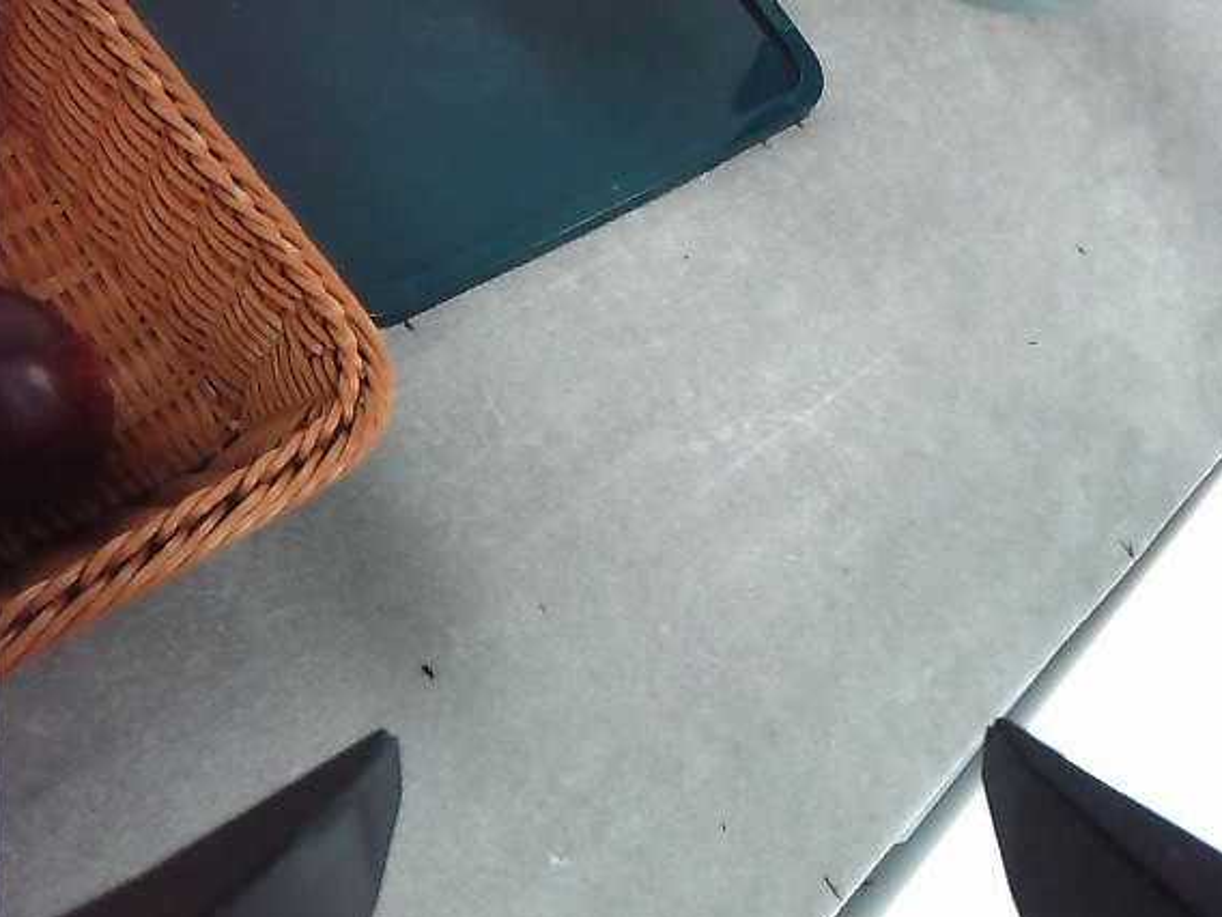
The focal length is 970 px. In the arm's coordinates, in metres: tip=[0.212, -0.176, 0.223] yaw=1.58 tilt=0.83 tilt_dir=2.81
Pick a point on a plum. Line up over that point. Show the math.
Plum: at (39, 412)
Where the gripper would land: (469, 867)
Error right in the picture ~ -0.123 m
Error up in the picture ~ 0.099 m
Picture right, in the arm's axes = (cos(yaw), sin(yaw)) = (cos(1.58), sin(1.58)) = (-0.009, 1.000)
Picture up, in the arm's axes = (-sin(yaw), cos(yaw)) = (-1.000, -0.009)
Move = error right * picture right + error up * picture up = -0.123 * (-0.009, 1.000) + 0.099 * (-1.000, -0.009) = (-0.098, -0.124) m
New position = tip + move = (0.212, -0.176) + (-0.098, -0.124) = (0.114, -0.300) m
Length of the move = sqrt((-0.098)**2 + (-0.124)**2) = 0.158 m
Lined up before the move (within 0.02 m)? 0.158 >= 0.02, so no
